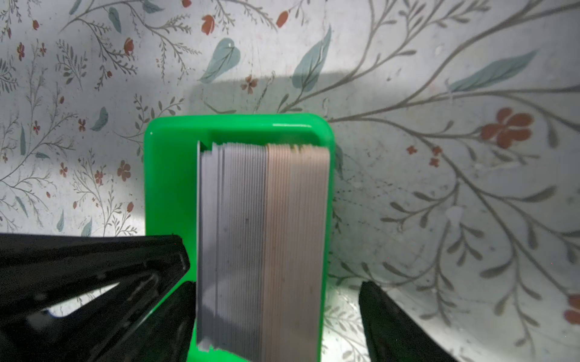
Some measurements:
- By how much does the camera's distance to pixel (71, 81) exceed its distance to the credit cards near (263, 234)?
- 0.114 meters
- By how much does the camera's distance to pixel (48, 106) exceed its distance to pixel (213, 182)?
- 0.125 meters
- By how much does the camera's distance to pixel (41, 76) exceed its distance to the green tray near (169, 175)?
- 0.099 meters
- What depth would a depth sensor at the camera report for pixel (475, 291)?
- 0.092 meters
- Roughly how far is the green tray near (169, 175) from the credit cards near (263, 234) in the actual scene?
- 0.066 meters
- Estimate the distance from the camera to pixel (66, 242).
- 0.082 meters
- Estimate the distance from the camera to pixel (148, 259).
- 0.087 meters
